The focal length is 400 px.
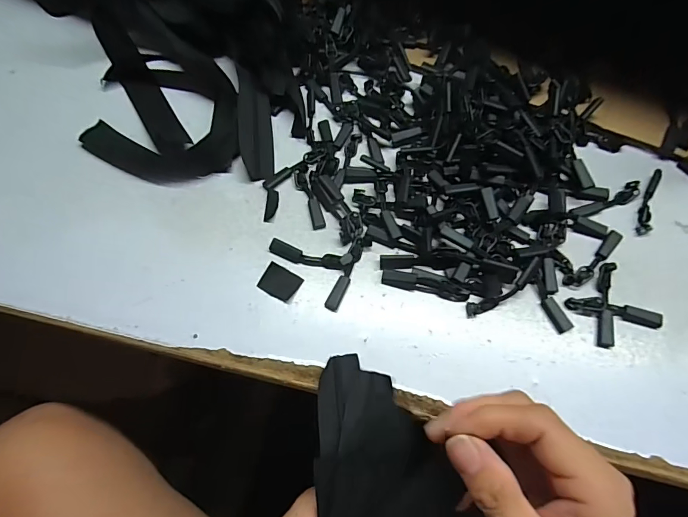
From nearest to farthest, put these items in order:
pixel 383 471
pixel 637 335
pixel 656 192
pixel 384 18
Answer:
pixel 383 471
pixel 637 335
pixel 656 192
pixel 384 18

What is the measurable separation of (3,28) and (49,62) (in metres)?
0.065

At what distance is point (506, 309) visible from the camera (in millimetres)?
264

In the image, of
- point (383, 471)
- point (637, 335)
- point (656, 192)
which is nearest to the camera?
point (383, 471)

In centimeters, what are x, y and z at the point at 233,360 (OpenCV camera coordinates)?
(-7.1, 6.5, 25.6)

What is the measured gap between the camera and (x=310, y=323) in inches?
10.37

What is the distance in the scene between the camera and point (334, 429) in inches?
8.55

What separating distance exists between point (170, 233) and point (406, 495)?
23.2 cm

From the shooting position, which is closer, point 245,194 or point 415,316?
point 415,316

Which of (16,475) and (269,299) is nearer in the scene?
(269,299)

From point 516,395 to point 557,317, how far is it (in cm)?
8.9

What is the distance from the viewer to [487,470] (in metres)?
0.168

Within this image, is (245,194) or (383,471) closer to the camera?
(383,471)

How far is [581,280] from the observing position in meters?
0.266

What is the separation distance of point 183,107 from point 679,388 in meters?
0.411

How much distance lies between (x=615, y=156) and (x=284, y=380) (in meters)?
0.300

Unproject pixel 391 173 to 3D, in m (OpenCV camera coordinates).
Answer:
(0.036, -0.063, 0.305)

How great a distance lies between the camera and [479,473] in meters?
0.169

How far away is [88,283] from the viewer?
0.933ft

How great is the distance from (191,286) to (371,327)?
0.126m

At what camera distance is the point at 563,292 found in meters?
0.268

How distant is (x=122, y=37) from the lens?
0.378m

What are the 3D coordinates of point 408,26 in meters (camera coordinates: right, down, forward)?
(0.056, -0.199, 0.357)
